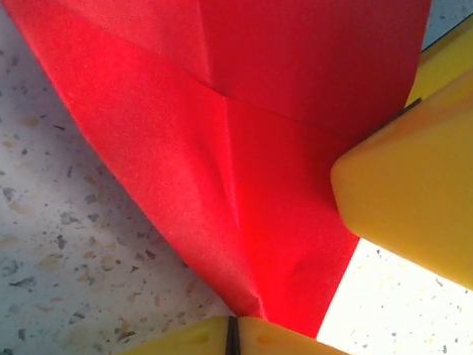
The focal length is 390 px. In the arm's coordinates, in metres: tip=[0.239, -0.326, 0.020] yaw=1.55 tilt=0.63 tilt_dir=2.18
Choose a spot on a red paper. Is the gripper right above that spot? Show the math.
Red paper: pixel (218, 74)
Spot straight below the gripper: (215, 321)
Error right in the image ≈ -0.003 m
Error up in the image ≈ 0.061 m
Image right, in the arm's axes = (cos(yaw), sin(yaw)) = (cos(1.55), sin(1.55)) = (0.021, 1.000)
Image up, in the arm's axes = (-sin(yaw), cos(yaw)) = (-1.000, 0.021)
Move = error right · image right + error up · image up = -0.003 · (0.021, 1.000) + 0.061 · (-1.000, 0.021) = (-0.061, -0.002) m
Target = tip + move = (0.239, -0.326) + (-0.061, -0.002) = (0.178, -0.328) m
Length of the move = √((-0.061)² + (-0.002)²) = 0.061 m
Lined up (within 0.02 m)? 0.061 ≥ 0.02, so no
